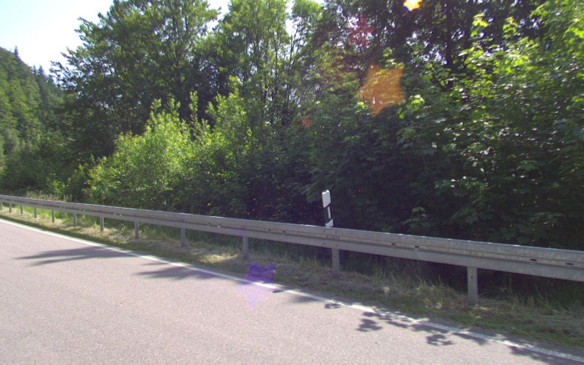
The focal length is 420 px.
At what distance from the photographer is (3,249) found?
9005 mm

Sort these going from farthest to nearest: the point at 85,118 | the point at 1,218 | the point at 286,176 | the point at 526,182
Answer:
the point at 85,118 > the point at 1,218 > the point at 286,176 > the point at 526,182

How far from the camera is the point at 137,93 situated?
3287 centimetres

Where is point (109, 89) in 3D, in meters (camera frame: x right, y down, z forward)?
(-17.77, -8.83, 39.92)

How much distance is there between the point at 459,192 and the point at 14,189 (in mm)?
32140

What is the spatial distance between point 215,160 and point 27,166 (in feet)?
84.0

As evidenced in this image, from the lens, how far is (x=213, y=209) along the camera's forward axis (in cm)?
1355

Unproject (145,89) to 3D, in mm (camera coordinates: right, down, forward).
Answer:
(-11554, -7096, 32446)

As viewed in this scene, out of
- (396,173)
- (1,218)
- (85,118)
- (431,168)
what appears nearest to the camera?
(431,168)

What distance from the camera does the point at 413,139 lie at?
842cm

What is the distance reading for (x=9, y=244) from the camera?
9739 millimetres

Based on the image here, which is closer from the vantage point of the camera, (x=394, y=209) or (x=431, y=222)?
(x=431, y=222)

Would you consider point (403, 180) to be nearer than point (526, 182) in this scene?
No

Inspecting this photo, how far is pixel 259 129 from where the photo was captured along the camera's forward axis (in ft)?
44.0

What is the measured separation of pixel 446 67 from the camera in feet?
25.4

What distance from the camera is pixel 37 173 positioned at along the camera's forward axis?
2912 centimetres

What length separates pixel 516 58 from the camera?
6796 mm

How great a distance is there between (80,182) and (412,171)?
22972 mm

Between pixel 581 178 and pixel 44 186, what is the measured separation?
1128 inches

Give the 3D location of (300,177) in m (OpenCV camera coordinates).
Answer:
(0.25, -0.15, 12.25)

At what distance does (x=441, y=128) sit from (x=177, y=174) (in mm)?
10104

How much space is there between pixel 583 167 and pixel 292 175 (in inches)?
256

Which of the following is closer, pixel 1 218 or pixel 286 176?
pixel 286 176
